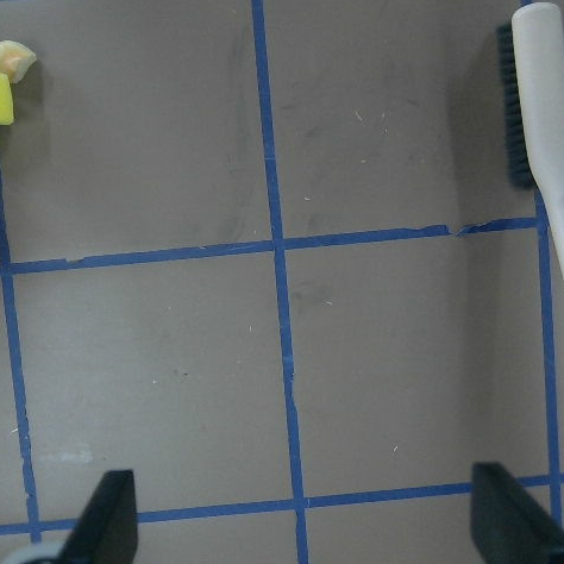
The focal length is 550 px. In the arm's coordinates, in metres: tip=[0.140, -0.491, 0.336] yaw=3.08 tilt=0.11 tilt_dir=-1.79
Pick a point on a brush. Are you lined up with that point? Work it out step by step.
Brush: at (543, 154)
Spot straight below the gripper: (269, 345)
Offset right in the picture ≈ 0.219 m
Offset up in the picture ≈ 0.154 m
Picture right, in the arm's axes = (cos(yaw), sin(yaw)) = (cos(3.08), sin(3.08)) = (-0.998, 0.062)
Picture up, in the arm's axes = (-sin(yaw), cos(yaw)) = (-0.062, -0.998)
Move = offset right * picture right + offset up * picture up = 0.219 * (-0.998, 0.062) + 0.154 * (-0.062, -0.998) = (-0.228, -0.140) m
New position = tip + move = (0.140, -0.491) + (-0.228, -0.140) = (-0.088, -0.631) m
Distance to move = sqrt((-0.228)^2 + (-0.140)^2) = 0.268 m
Lined up (within 0.02 m)? 0.268 >= 0.02, so no
